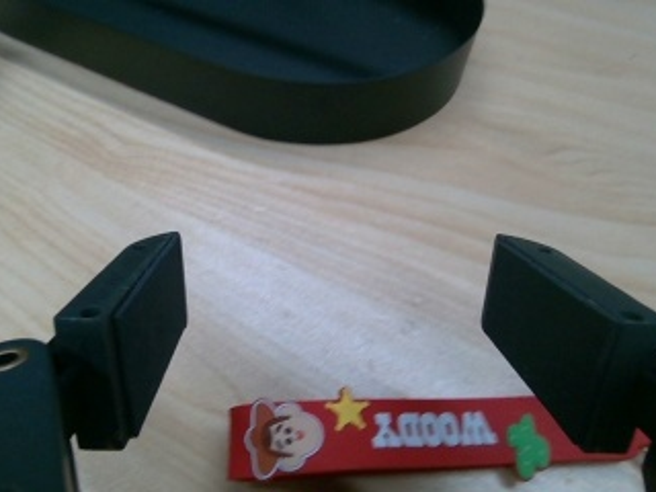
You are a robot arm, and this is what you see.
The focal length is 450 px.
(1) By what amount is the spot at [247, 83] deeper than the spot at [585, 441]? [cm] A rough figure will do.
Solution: roughly 9 cm
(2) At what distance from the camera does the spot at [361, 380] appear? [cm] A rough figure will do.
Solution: roughly 13 cm
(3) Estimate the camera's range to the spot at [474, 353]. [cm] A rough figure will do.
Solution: roughly 14 cm
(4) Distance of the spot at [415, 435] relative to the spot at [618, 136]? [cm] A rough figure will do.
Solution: roughly 17 cm
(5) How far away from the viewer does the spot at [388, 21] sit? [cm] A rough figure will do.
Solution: roughly 25 cm
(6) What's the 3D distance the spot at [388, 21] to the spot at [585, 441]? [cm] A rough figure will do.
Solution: roughly 23 cm
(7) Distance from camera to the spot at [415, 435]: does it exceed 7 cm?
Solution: yes
